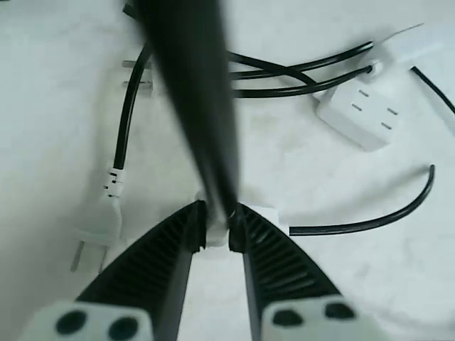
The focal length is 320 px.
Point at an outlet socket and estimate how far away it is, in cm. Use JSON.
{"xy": [359, 113], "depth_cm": 20.1}
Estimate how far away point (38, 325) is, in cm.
7.0
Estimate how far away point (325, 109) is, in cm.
20.4
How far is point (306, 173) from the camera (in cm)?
20.3
